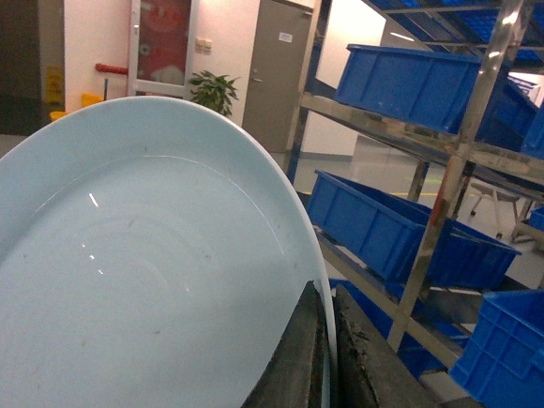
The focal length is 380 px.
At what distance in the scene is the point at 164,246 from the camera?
13.5cm

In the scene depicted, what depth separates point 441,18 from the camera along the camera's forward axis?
1.24 meters

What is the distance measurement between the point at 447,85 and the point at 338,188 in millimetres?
455

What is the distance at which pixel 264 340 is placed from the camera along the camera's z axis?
4.17 inches

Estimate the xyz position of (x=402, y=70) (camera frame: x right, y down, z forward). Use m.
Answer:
(0.359, -0.366, 1.022)

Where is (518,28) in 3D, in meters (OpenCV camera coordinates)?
(0.473, -0.337, 0.704)

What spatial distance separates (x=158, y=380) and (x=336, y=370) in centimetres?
6.1

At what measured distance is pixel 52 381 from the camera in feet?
0.42

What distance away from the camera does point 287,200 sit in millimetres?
103

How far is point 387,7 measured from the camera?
131.7 cm

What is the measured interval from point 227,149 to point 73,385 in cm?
9.2

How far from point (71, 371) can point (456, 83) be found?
0.97 meters

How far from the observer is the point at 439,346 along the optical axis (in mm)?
803

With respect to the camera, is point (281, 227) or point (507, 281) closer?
point (281, 227)

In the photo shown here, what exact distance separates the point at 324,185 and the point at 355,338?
1.22 meters

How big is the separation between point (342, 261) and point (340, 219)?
165 mm

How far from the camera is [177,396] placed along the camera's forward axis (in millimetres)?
112

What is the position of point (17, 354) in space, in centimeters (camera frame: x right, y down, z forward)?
(-9.0, 5.3, 13.7)

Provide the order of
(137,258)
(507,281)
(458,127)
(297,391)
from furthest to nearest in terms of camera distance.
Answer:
1. (507,281)
2. (458,127)
3. (137,258)
4. (297,391)

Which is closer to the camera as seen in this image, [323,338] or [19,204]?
[323,338]

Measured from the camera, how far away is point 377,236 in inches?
41.34

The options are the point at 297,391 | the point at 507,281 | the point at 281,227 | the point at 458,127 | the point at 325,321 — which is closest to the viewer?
the point at 297,391

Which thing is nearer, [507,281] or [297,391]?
[297,391]
